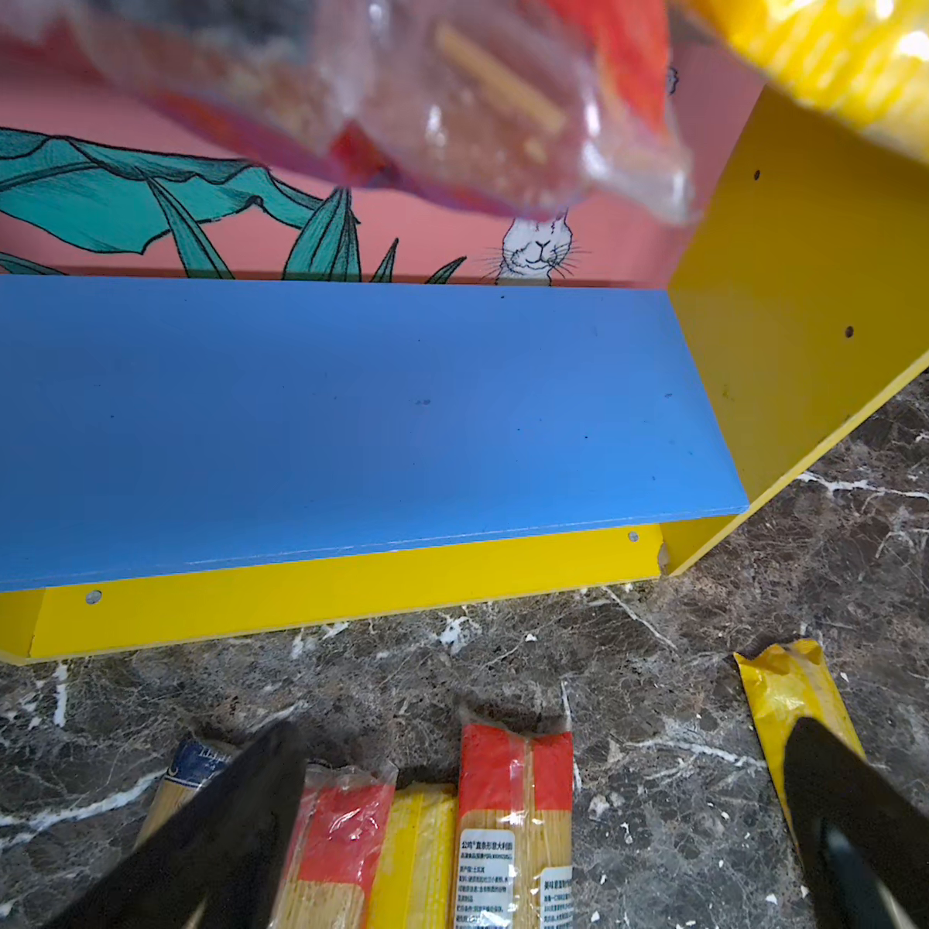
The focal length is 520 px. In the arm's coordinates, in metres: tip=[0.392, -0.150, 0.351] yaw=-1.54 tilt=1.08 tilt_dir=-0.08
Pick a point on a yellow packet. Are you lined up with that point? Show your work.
Yellow packet: pixel (413, 879)
Spot straight below the gripper: (450, 810)
Offset right in the picture ≈ -0.019 m
Offset up in the picture ≈ -0.032 m
Picture right, in the arm's axes = (cos(yaw), sin(yaw)) = (cos(-1.54), sin(-1.54)) = (0.031, -1.000)
Picture up, in the arm's axes = (-sin(yaw), cos(yaw)) = (1.000, 0.031)
Move = offset right × picture right + offset up × picture up = -0.019 × (0.031, -1.000) + (-0.032) × (1.000, 0.031) = (-0.033, 0.018) m
New position = tip + move = (0.392, -0.150) + (-0.033, 0.018) = (0.359, -0.132) m
Distance to move = √((-0.033)² + 0.018²) = 0.038 m
Lined up (within 0.02 m)? 0.038 ≥ 0.02, so no
